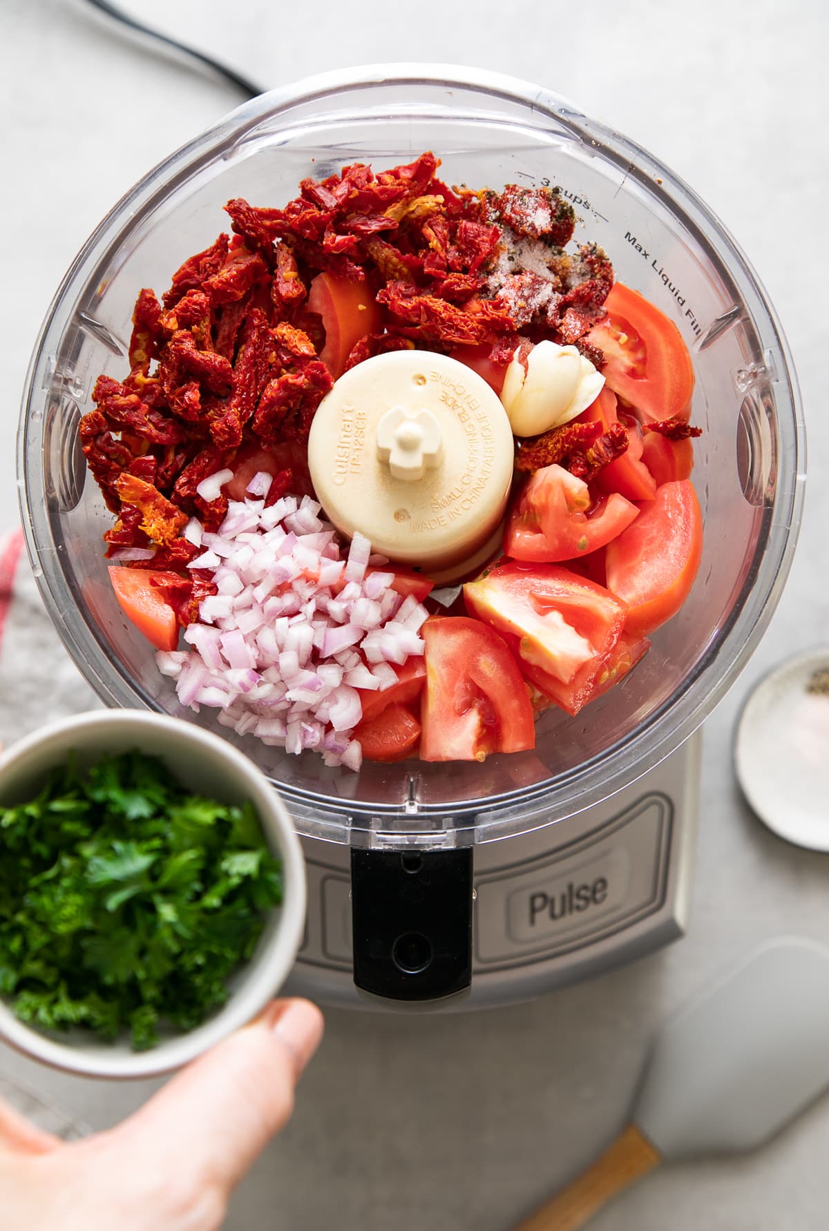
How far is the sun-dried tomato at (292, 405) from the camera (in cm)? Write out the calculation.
Edge pixels: (311, 360), (272, 442)
Real size ~ 2.3 cm
Size in pixels = sqrt((311 - 272)**2 + (442 - 360)**2) = 91 px
Focal length ~ 2010 px
Depth = focal length * real size / size in pixels = 2010 * 2.3 / 91 = 50.8 cm
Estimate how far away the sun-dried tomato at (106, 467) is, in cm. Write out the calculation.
Edge pixels: (80, 421), (120, 508)
Real size ~ 2.4 cm
Size in pixels = sqrt((120 - 80)**2 + (508 - 421)**2) = 96 px
Depth = focal length * real size / size in pixels = 2010 * 2.4 / 96 = 50.2 cm
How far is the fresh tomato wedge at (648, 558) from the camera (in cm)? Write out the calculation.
Edge pixels: (688, 480), (629, 634)
Real size ~ 4.2 cm
Size in pixels = sqrt((688 - 629)**2 + (634 - 480)**2) = 165 px
Depth = focal length * real size / size in pixels = 2010 * 4.2 / 165 = 51.2 cm
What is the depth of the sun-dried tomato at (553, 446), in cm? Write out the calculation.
Edge pixels: (515, 464), (601, 425)
Real size ~ 2.4 cm
Size in pixels = sqrt((601 - 515)**2 + (464 - 425)**2) = 94 px
Depth = focal length * real size / size in pixels = 2010 * 2.4 / 94 = 51.3 cm
